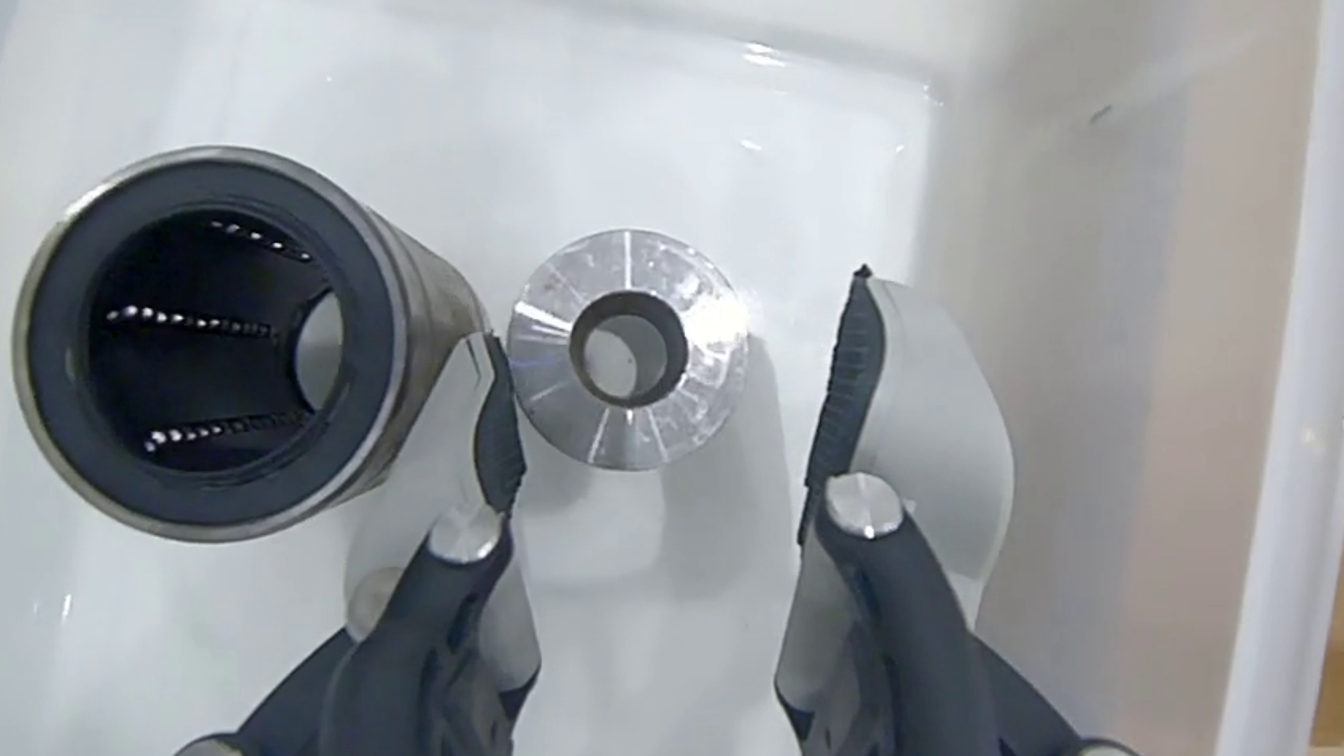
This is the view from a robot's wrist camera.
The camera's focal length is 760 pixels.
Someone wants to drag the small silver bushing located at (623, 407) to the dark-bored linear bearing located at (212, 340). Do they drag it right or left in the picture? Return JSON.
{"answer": "left"}
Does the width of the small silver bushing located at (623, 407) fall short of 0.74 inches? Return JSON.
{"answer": false}
